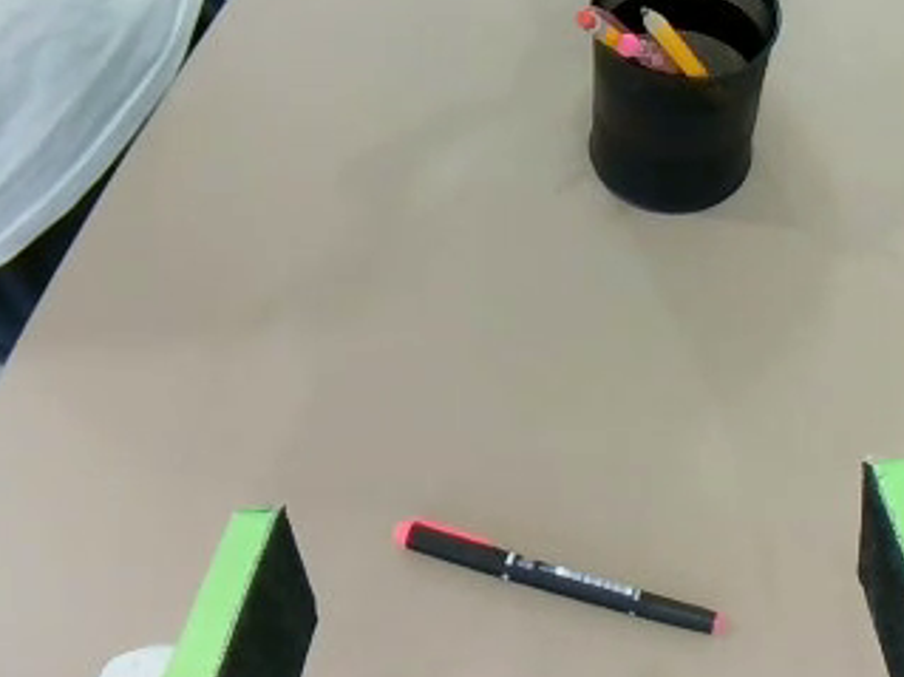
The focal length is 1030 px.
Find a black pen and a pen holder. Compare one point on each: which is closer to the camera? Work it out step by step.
Black pen: at (437, 542), depth ≈ 40.3 cm
Pen holder: at (670, 134), depth ≈ 44.8 cm
Depths: 40.3 < 44.8
Closer to the camera: black pen
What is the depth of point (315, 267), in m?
0.485
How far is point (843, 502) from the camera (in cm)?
41.6
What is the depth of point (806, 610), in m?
0.391
